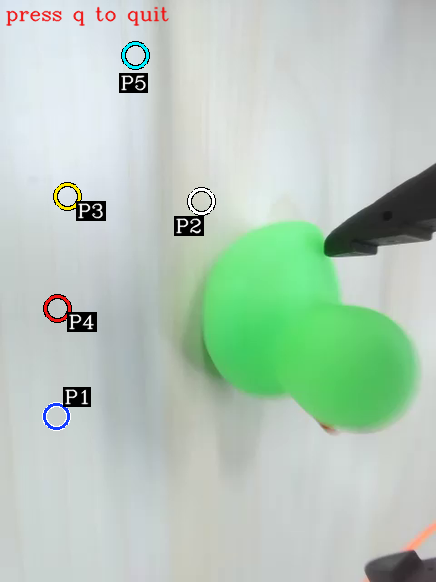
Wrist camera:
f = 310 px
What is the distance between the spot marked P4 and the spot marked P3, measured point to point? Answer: 43 mm
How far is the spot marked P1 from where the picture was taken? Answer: 131 mm
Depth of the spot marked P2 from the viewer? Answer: 137 mm
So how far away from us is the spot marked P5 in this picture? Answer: 118 mm
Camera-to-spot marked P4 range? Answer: 124 mm
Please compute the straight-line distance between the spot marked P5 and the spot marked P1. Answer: 144 mm
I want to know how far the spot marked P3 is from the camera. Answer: 119 mm
